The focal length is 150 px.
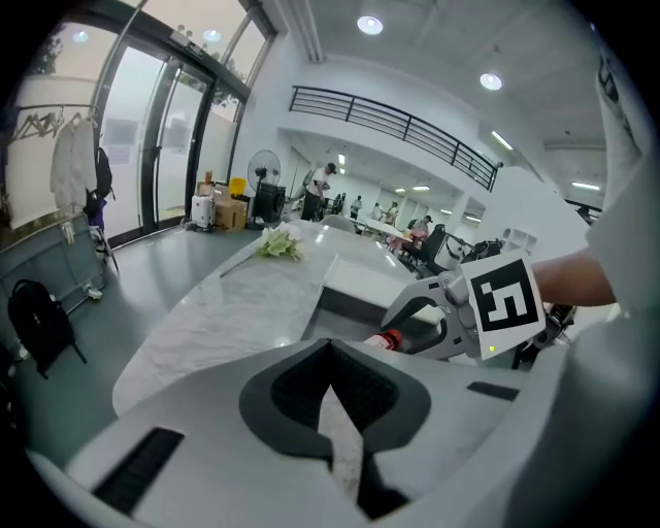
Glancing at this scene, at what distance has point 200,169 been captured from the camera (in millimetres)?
1981

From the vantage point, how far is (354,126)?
10.079 ft

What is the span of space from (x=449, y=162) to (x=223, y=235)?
541.2 centimetres

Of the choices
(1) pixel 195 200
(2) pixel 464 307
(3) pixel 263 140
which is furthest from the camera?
(3) pixel 263 140

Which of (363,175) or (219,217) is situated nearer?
(219,217)

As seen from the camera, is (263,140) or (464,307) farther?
(263,140)

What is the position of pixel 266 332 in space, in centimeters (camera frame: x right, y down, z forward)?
(-9.9, 11.3, 22.8)

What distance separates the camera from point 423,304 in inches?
7.62

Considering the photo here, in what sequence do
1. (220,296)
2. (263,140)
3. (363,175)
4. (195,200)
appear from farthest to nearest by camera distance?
(363,175) → (263,140) → (195,200) → (220,296)

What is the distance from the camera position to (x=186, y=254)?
145.8 cm

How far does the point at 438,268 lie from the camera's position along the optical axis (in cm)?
345.4

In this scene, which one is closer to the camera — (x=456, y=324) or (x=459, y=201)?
(x=456, y=324)

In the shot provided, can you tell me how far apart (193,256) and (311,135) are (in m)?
3.942

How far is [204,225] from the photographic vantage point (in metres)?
1.950

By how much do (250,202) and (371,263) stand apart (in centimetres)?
318.6

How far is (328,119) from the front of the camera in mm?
3048

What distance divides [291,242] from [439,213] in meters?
5.873

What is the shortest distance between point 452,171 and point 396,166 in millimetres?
1533

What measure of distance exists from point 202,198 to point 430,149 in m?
5.015

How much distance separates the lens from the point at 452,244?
316.8cm

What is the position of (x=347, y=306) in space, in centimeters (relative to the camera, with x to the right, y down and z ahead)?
(3.6, 8.5, 28.9)

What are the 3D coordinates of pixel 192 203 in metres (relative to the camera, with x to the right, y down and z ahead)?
(-2.042, -0.884, 1.820)

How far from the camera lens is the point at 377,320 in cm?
28.3
